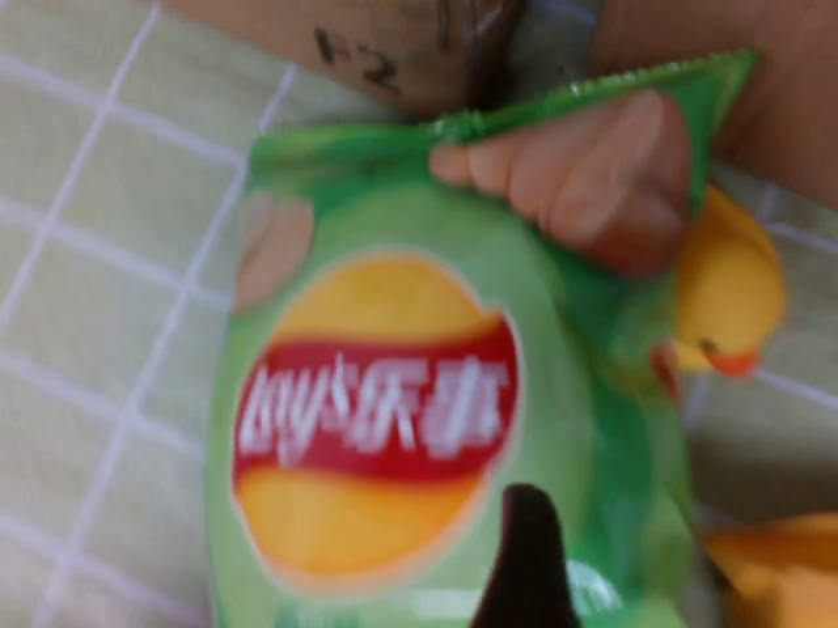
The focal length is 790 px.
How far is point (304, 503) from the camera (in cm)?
15.0
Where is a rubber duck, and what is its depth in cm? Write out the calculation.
Location: (723, 308)
Endpoints: (720, 372), (741, 208)
Span in pixels = √((741 - 720)² + (372 - 208)²) = 165 px
True span ≈ 4.1 cm
Depth = focal length · true span / span in pixels = 790 · 4.1 / 165 = 19.6 cm
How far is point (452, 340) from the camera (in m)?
0.148
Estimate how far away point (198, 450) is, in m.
0.225
